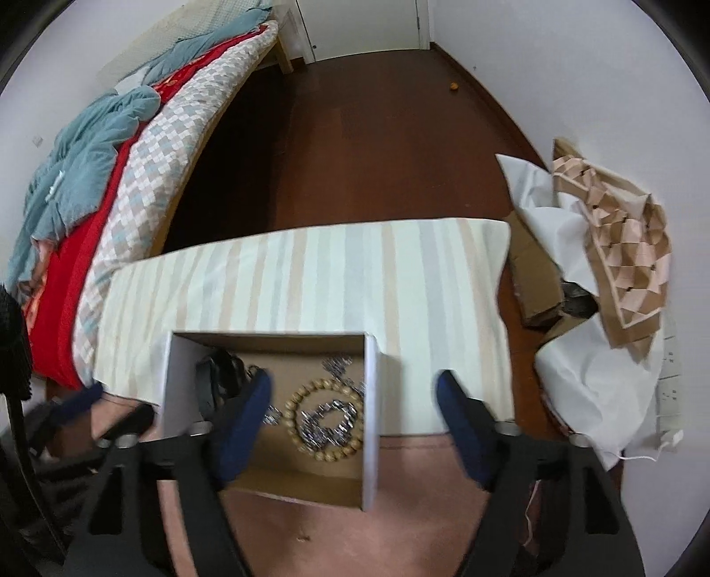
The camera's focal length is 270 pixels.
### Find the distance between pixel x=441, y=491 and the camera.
18.7 centimetres.

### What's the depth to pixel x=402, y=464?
20.2 centimetres.

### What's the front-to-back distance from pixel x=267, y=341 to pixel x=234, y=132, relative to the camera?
97.4 centimetres.

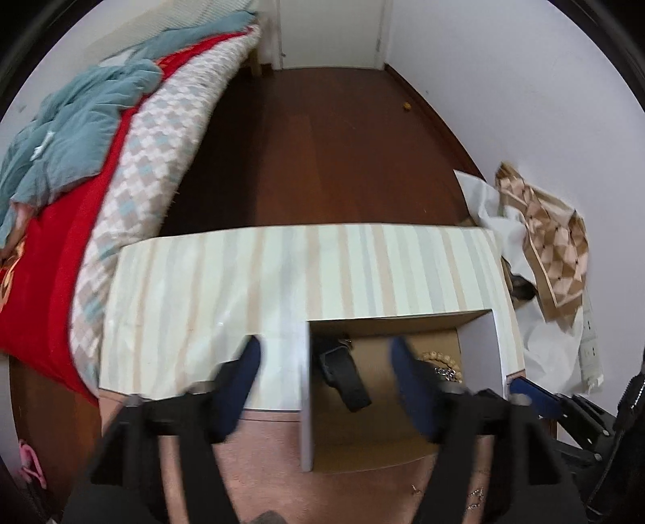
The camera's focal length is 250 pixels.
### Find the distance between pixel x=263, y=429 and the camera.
20.7 centimetres.

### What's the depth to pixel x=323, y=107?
119.3 centimetres.

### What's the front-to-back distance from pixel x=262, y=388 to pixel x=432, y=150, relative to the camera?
84.2 centimetres.

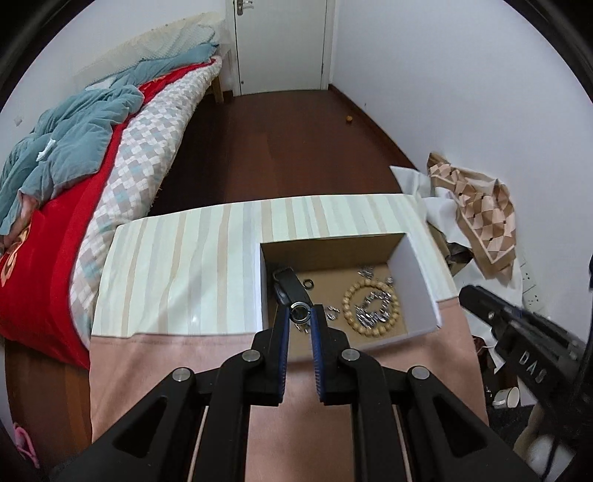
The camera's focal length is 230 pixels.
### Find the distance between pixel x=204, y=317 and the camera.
25.8 centimetres.

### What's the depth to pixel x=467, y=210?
65.4 centimetres.

